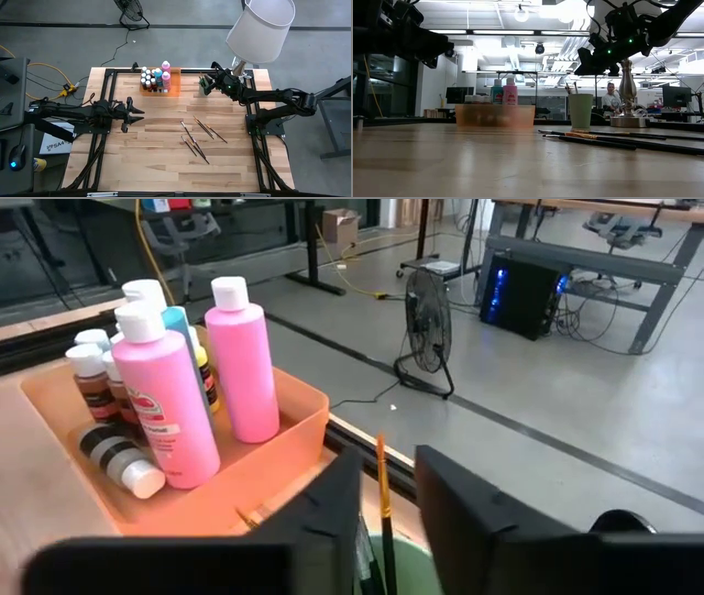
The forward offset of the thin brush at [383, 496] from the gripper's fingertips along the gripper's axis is 4 centimeters.
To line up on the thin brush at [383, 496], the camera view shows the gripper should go down.
